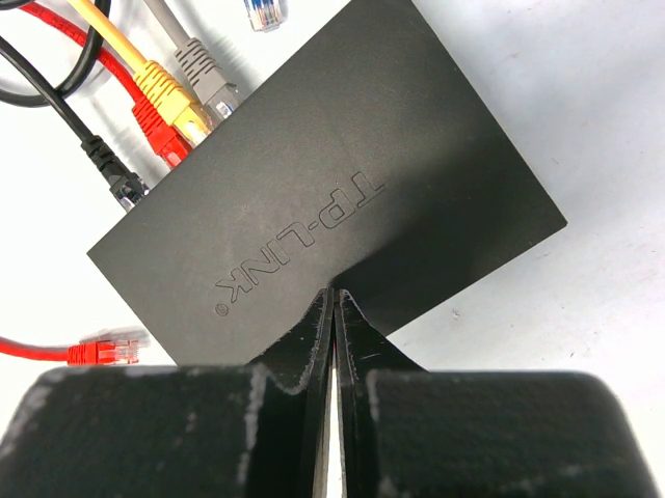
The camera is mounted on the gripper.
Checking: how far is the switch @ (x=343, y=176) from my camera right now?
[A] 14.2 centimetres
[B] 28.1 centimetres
A
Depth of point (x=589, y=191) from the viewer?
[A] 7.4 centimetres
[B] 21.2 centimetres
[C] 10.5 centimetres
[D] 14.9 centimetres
D
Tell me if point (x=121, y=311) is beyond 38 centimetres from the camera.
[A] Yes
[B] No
B
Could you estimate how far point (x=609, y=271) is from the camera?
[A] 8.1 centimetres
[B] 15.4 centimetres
B
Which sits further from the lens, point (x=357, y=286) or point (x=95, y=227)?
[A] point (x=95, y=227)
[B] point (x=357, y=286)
A
